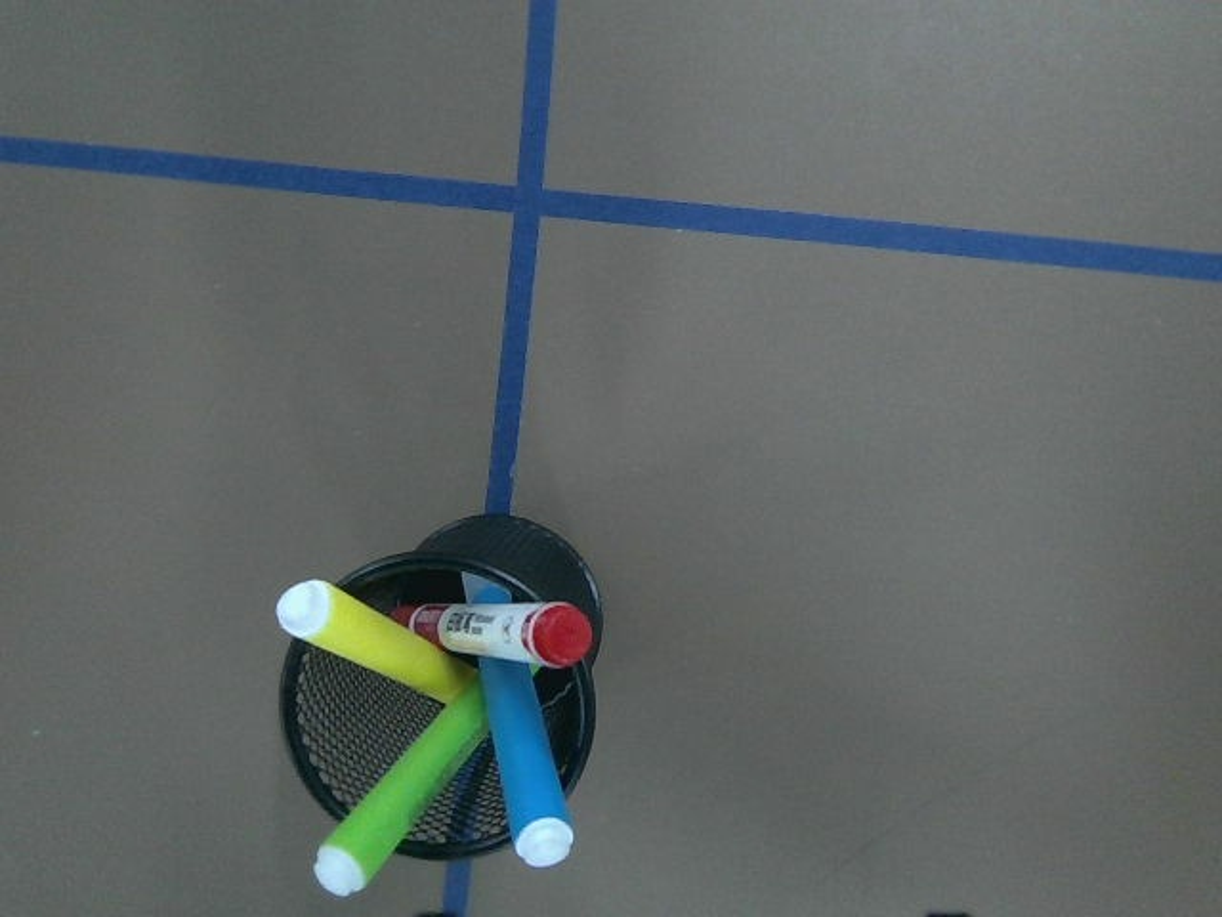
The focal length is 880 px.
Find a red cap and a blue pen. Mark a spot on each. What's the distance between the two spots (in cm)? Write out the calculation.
Red cap: at (562, 635), depth ~ 21.2 cm
Blue pen: at (541, 826), depth ~ 22.2 cm
Difference across the image ~ 5.0 cm
Depth difference = 22.2 - 21.2 = 1.0 cm
Total distance = sqrt(difference across the image**2 + depth difference**2) = sqrt(5.0**2 + 1.0**2) = 5.1 cm
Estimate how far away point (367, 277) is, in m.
0.337
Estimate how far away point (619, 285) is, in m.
0.332
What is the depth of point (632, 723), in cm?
34.5
